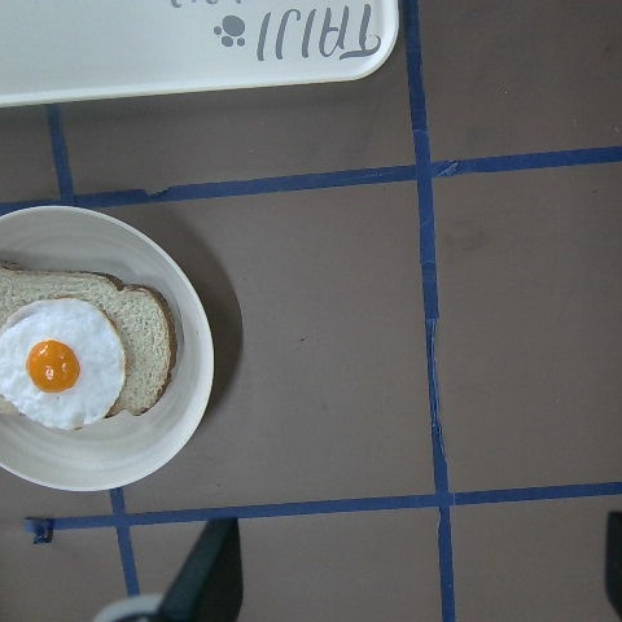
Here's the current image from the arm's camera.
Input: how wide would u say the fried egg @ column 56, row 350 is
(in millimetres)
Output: The real width of the fried egg @ column 56, row 350 is roughly 89 millimetres.
